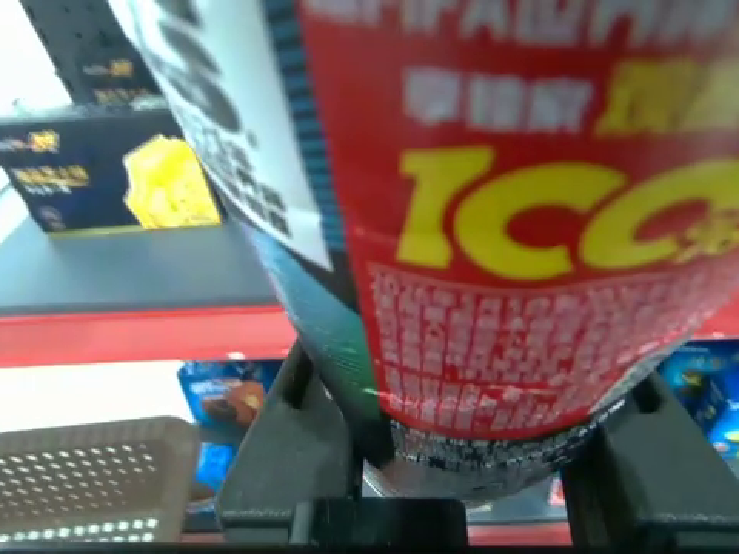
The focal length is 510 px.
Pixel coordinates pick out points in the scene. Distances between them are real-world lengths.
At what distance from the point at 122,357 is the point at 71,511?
0.113 m

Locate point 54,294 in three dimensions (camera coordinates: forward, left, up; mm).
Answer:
(398, 232, -13)

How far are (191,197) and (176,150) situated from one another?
0.139 ft

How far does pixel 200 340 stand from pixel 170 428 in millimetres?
63

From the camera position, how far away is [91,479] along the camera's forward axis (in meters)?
0.368

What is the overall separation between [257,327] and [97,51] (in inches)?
13.10

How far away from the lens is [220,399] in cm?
70.1

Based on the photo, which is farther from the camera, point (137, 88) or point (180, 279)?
point (137, 88)

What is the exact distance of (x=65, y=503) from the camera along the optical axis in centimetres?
37.9

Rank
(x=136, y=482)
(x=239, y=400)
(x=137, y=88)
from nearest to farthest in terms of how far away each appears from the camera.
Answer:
(x=136, y=482) → (x=137, y=88) → (x=239, y=400)

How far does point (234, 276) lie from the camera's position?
39.5 centimetres

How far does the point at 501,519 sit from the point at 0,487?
497mm

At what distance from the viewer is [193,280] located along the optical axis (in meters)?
0.395

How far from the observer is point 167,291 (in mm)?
389

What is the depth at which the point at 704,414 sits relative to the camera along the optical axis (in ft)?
2.029

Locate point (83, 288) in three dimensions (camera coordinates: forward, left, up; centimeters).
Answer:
(40.1, 21.2, -0.9)

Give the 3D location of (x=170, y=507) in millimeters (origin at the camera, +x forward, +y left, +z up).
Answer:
(322, 121, -140)

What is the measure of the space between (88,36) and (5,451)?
394 mm

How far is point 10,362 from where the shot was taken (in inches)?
15.78

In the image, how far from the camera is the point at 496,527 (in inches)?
23.66

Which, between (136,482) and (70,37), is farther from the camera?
(70,37)

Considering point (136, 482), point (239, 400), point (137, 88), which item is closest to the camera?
point (136, 482)

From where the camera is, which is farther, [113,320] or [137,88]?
[137,88]
